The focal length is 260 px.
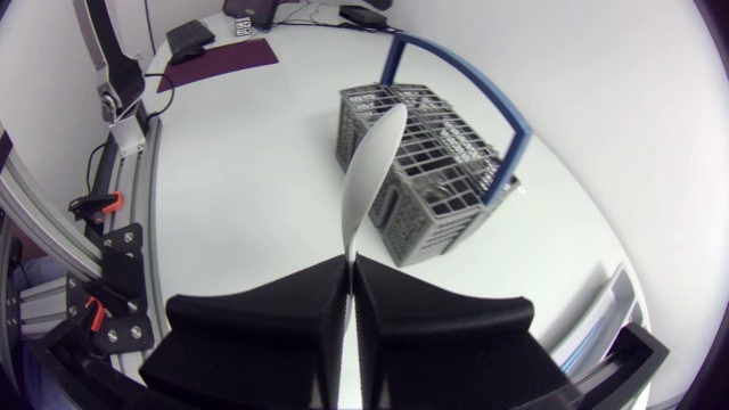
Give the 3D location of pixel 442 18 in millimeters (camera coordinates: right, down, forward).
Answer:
(318, -623, 741)

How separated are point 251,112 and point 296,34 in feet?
1.696

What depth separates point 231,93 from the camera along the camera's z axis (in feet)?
1.658

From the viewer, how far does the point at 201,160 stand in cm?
37.6

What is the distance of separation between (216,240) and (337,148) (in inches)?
8.71

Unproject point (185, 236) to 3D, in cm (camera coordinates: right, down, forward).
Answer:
(-22.6, 5.9, 29.0)

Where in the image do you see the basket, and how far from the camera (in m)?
(439, 171), 0.252 m

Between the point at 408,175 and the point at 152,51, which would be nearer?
the point at 408,175

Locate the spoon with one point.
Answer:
(370,165)

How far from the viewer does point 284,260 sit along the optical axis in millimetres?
296

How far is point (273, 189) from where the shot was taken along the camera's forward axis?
1.177ft

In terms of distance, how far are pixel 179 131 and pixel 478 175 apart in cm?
51.2

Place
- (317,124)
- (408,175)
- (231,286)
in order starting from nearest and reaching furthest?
(408,175) < (231,286) < (317,124)

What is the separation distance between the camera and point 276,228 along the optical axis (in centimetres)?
32.1

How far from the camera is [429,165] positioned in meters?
0.263

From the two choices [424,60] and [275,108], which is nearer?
[275,108]

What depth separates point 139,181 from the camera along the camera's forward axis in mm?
287

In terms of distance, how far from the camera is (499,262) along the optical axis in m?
0.329

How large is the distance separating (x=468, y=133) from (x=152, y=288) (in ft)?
1.421
